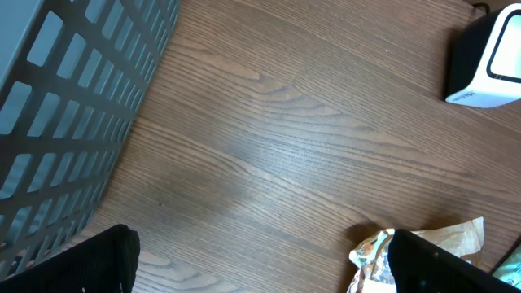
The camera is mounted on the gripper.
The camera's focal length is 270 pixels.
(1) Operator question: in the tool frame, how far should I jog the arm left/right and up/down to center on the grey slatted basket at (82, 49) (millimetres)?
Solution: 110 to the left / 56 up
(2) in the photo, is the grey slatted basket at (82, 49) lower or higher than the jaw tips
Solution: higher
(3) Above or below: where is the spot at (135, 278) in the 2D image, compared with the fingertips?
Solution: below
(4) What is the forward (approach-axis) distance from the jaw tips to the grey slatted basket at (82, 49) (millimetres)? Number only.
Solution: 100
